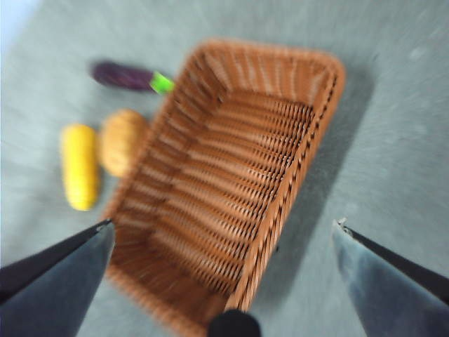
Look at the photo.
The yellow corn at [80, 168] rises 4.0 centimeters from the table.
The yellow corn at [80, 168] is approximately 4.6 centimeters in width.
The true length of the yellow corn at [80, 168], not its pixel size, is 12.8 centimeters.
